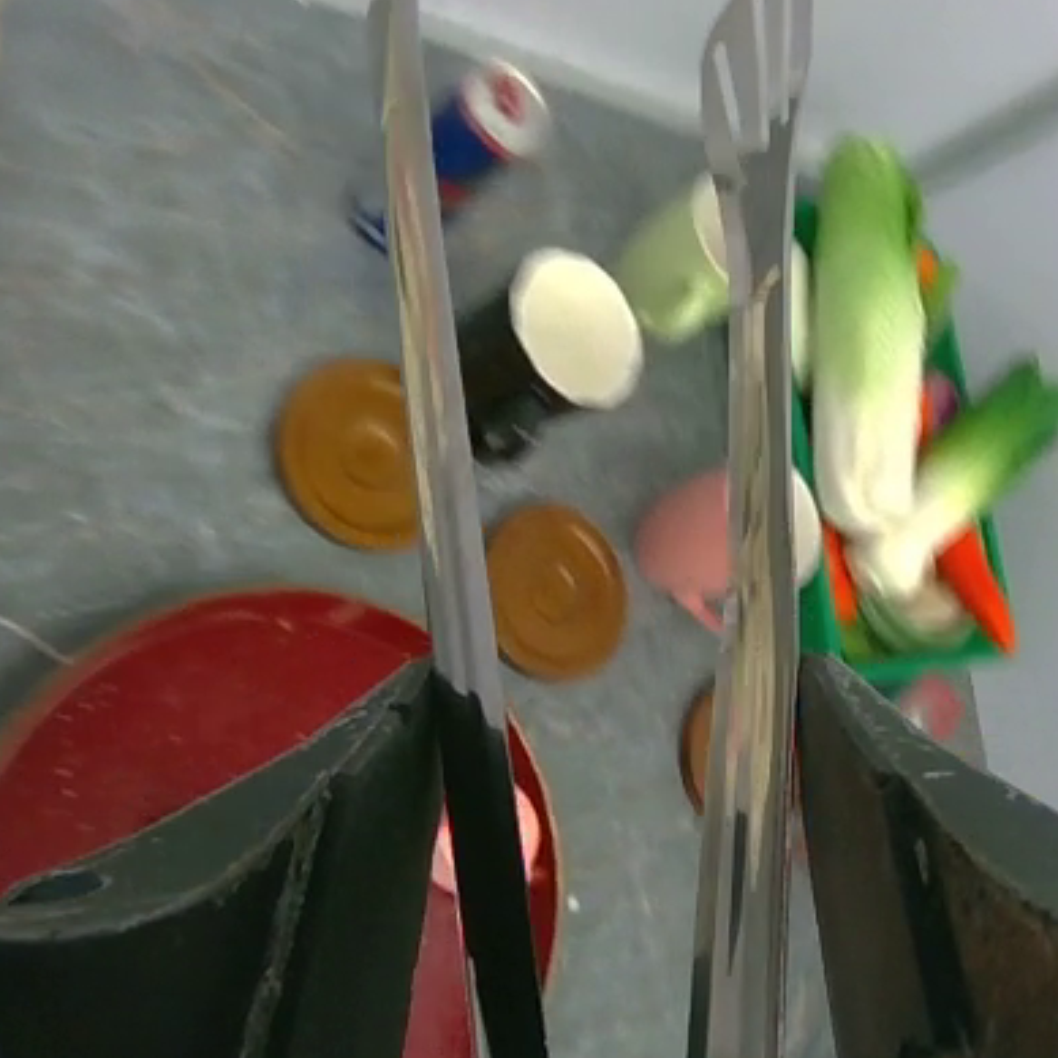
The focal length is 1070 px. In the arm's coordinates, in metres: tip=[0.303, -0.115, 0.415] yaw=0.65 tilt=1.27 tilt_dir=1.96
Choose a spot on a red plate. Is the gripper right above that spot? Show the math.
Red plate: at (210, 689)
Going straight down, the gripper lands at: (21, 808)
Gap right in the image ~ 0.075 m
Gap up in the image ~ 0.059 m
Image right, in the arm's axes = (cos(yaw), sin(yaw)) = (cos(0.65), sin(0.65)) = (0.796, 0.605)
Image up, in the arm's axes = (-sin(yaw), cos(yaw)) = (-0.605, 0.796)
Move = gap right * image right + gap up * image up = 0.075 * (0.796, 0.605) + 0.059 * (-0.605, 0.796) = (0.024, 0.092) m
Target = tip + move = (0.303, -0.115) + (0.024, 0.092) = (0.327, -0.023) m
Length of the move = sqrt(0.024**2 + 0.092**2) = 0.095 m
Lined up (within 0.02 m)? 0.095 >= 0.02, so no
